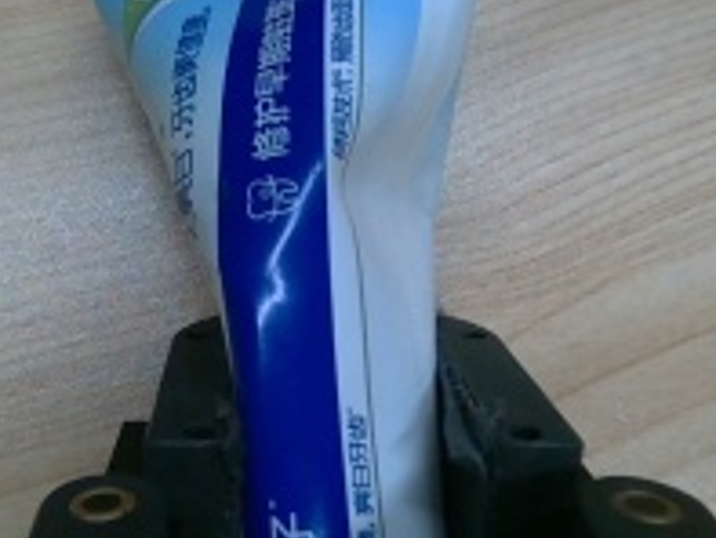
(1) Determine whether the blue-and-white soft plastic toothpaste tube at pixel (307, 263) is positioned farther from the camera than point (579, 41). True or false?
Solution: False.
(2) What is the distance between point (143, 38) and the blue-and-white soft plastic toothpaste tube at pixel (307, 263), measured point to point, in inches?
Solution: 1.4
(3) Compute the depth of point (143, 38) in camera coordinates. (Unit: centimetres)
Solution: 9.1
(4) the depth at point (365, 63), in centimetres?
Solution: 8.2
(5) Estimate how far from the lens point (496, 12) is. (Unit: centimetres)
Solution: 13.7
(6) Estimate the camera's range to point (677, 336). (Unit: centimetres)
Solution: 12.7
